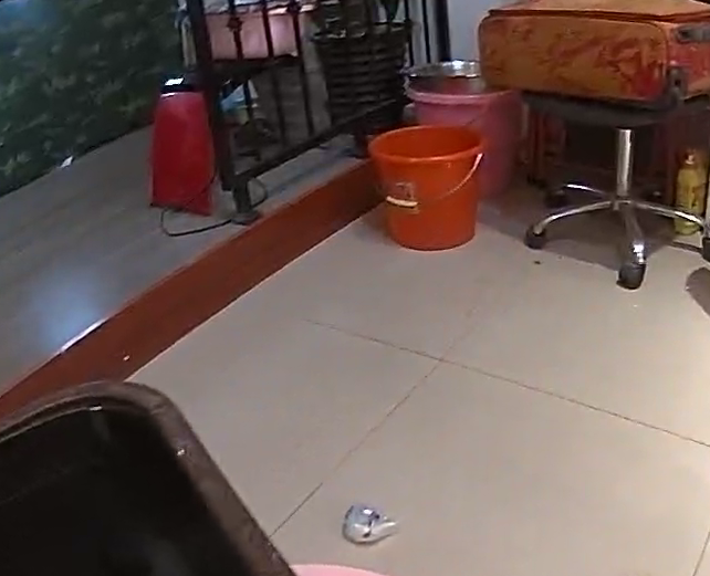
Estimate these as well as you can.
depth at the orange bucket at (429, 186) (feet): 5.3
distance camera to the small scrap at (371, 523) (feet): 3.1
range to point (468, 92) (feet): 6.0
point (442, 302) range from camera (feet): 4.8
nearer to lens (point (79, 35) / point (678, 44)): point (678, 44)
